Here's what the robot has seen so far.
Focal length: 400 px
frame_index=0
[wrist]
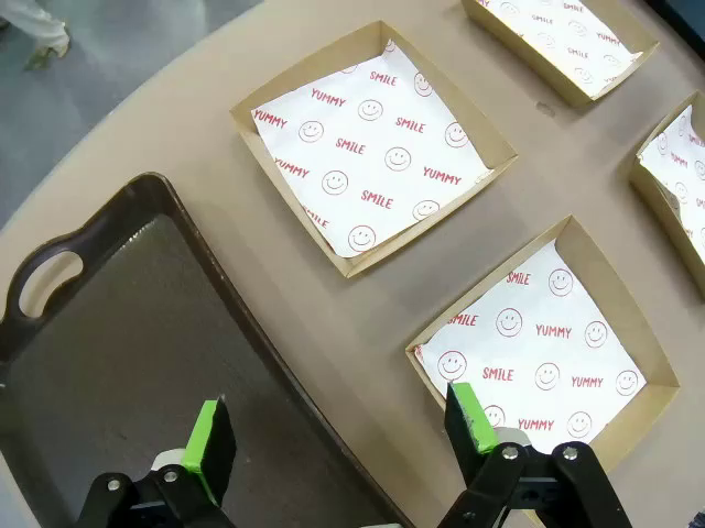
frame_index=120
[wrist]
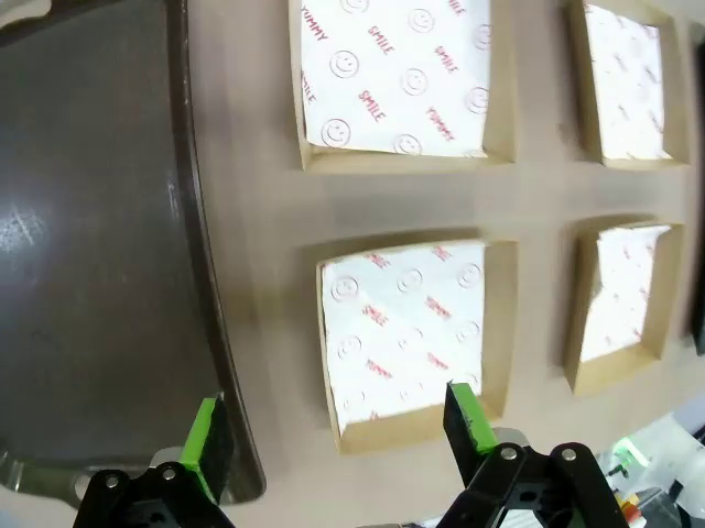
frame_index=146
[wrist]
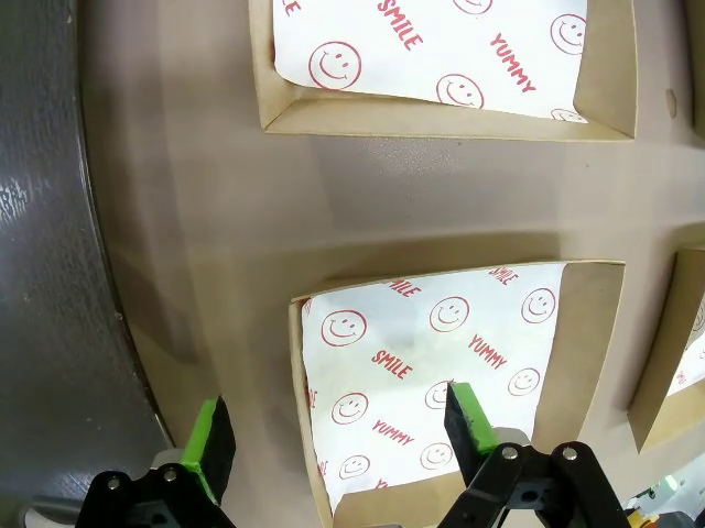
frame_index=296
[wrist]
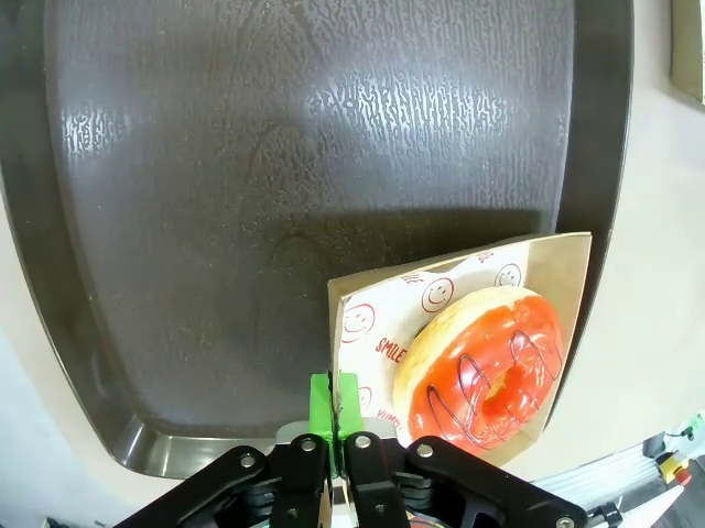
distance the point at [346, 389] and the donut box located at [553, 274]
12.0 centimeters
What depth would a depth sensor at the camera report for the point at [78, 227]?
16.7 centimeters
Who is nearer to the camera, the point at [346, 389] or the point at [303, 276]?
The point at [346, 389]
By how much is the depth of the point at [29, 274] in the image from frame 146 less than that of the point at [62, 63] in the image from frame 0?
126.9 centimeters
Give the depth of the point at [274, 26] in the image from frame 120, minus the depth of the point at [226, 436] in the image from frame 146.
9.0 centimeters
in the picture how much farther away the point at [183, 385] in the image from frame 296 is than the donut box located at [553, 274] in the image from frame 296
3.7 centimeters
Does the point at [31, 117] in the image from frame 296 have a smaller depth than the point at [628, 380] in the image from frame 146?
Yes
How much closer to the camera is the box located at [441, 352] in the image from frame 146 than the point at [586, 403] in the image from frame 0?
4.8 centimeters
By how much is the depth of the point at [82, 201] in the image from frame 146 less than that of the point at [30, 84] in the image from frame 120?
5.5 centimeters
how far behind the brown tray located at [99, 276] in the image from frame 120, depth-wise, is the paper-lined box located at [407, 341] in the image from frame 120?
5.6 centimeters
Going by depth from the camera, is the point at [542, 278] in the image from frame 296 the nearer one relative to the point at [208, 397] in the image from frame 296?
Yes
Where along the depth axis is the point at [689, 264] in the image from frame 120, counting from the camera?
33.2 centimeters
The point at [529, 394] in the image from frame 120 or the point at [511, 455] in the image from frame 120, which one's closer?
The point at [511, 455] in the image from frame 120
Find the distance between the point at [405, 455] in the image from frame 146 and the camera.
19.9 centimeters
